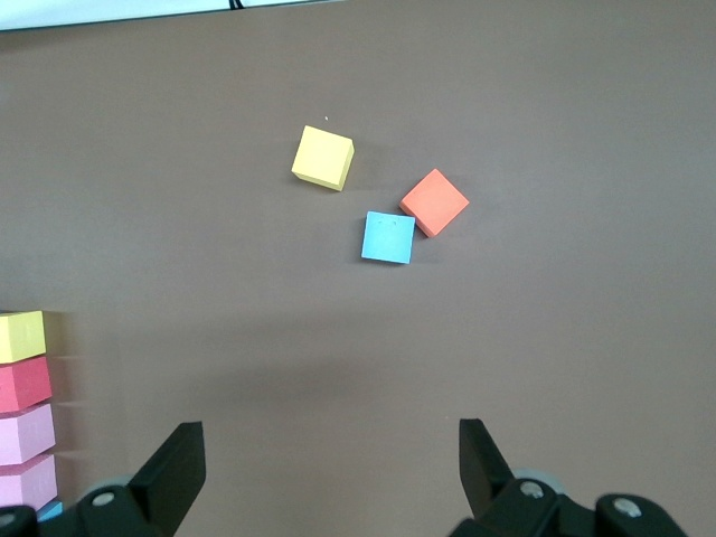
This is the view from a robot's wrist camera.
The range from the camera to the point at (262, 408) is 620 mm.
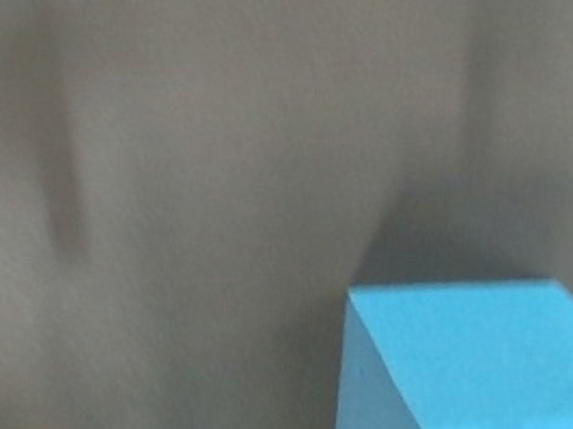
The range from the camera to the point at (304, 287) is 210 mm.
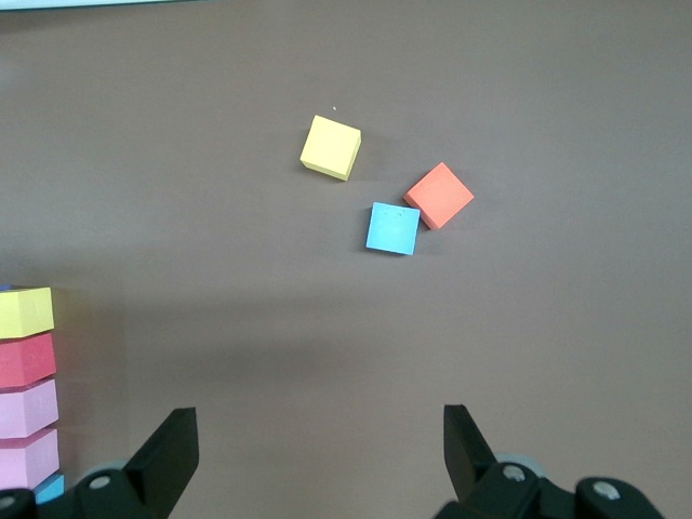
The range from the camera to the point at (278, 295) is 606 mm.
